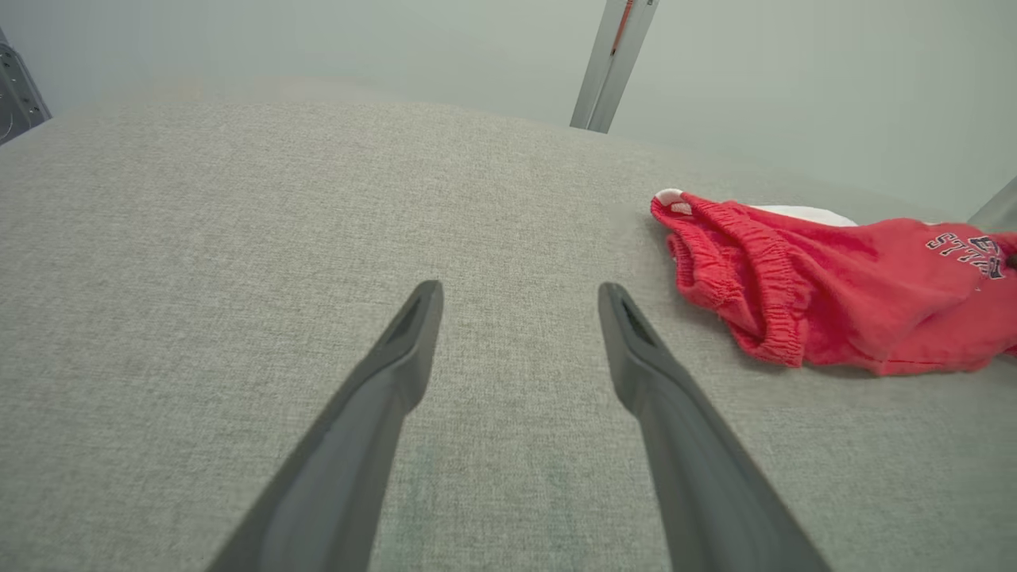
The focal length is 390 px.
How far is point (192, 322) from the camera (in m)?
0.164
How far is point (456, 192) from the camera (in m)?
0.262
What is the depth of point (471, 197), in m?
0.261
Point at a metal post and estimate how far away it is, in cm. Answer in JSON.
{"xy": [611, 63], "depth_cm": 65.2}
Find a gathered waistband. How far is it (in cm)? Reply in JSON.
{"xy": [754, 286], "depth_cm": 20.9}
